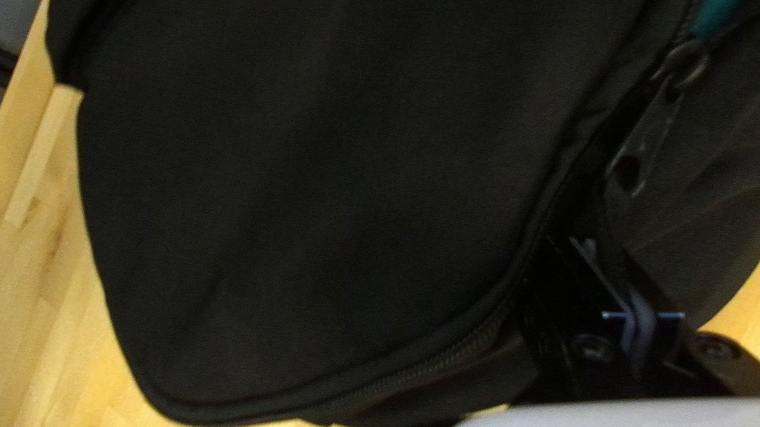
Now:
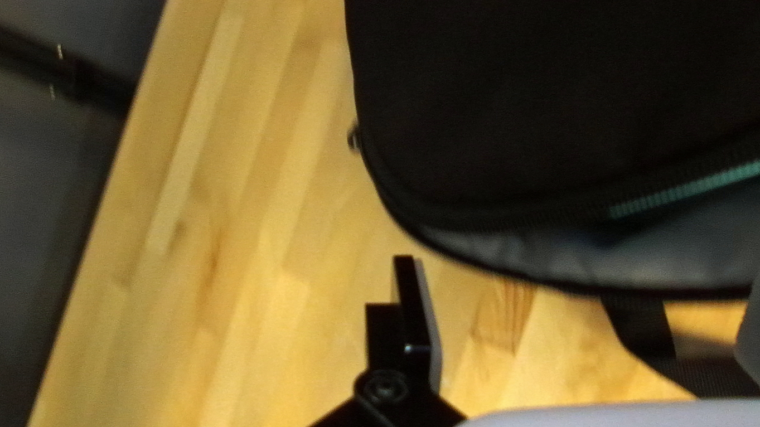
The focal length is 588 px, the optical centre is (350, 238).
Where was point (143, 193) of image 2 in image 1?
[8, 167]
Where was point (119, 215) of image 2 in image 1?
out of view
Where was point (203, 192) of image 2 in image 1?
[56, 169]
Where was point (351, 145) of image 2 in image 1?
hidden
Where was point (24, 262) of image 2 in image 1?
out of view
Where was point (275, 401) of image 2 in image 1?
[92, 368]
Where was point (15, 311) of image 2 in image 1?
out of view
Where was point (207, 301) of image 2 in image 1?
[49, 273]
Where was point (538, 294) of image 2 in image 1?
hidden
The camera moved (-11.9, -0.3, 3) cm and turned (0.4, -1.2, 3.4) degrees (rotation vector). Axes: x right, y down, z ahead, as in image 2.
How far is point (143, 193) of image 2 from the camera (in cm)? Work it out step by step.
In image 1: (8, 167)
Lens distortion: small
Without the rotation = (8, 167) rotated by (-0.4, 1.2, -3.4) degrees = (21, 192)
Parallax in x = 21 − 143 = -122 px
Pixels from centre = 21 − 350 = -329 px
Depth = (focal length × move right − pixels from centre × move ahead) ÷ parallax = (588 × (-11.9) − (-329) × 3) ÷ (-122) = (-6997.2 − (-987)) ÷ (-122) = -6010.2 ÷ (-122) = 49.3 cm
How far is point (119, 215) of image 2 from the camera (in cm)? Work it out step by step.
In image 1: out of view, so can't triangulate
Depth by eye ≈ 50.5 cm
